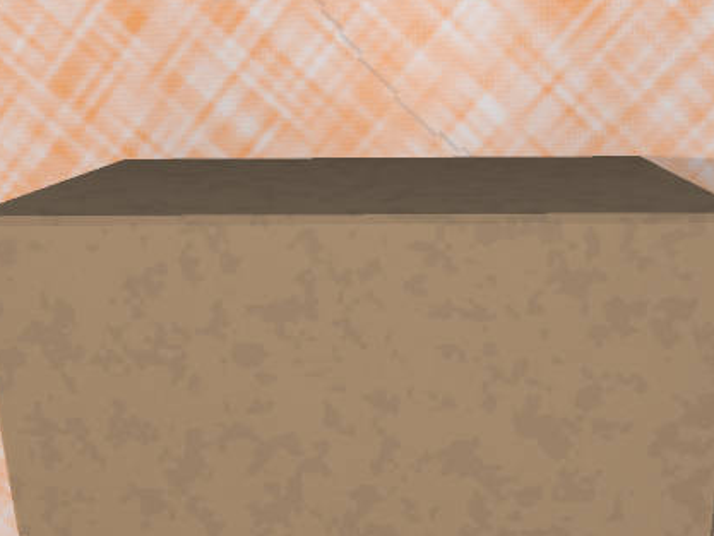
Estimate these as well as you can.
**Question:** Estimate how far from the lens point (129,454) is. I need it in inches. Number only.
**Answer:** 3.4

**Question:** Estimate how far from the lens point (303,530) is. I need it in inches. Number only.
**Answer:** 3.4

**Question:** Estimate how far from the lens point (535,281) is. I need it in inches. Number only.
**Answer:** 3.1

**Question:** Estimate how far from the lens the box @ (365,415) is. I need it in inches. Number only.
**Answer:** 3.3

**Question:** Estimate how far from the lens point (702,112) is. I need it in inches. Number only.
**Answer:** 4.6

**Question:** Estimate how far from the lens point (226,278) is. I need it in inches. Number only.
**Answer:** 3.2

